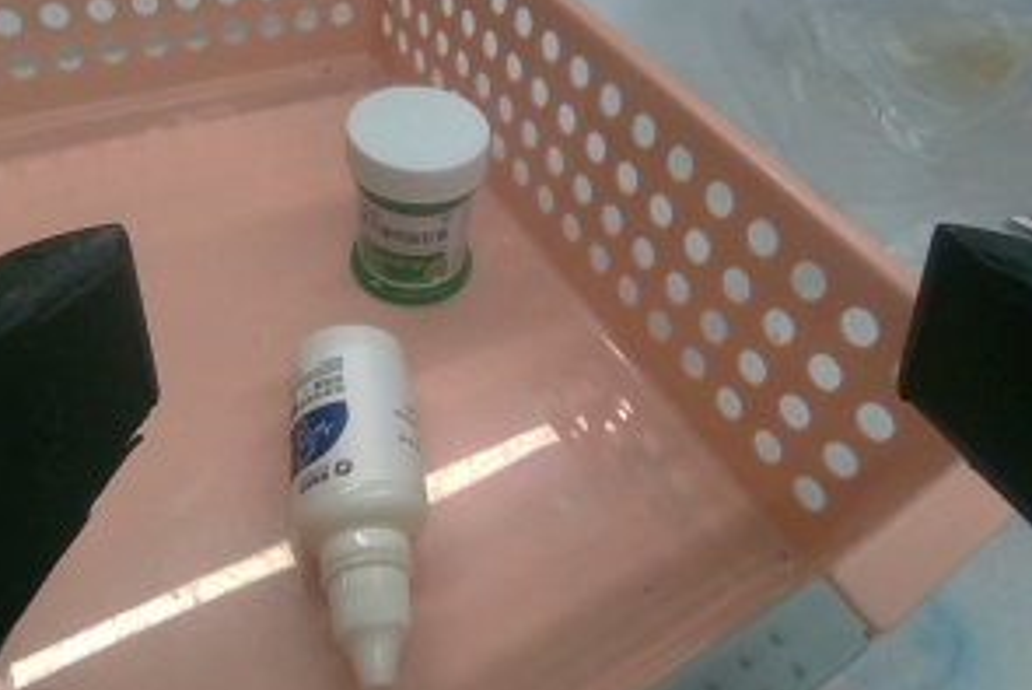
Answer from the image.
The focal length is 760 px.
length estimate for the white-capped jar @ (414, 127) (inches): 2.5
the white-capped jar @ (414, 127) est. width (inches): 1.2
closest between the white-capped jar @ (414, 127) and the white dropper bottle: white dropper bottle
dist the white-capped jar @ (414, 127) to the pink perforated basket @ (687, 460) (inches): 4.7
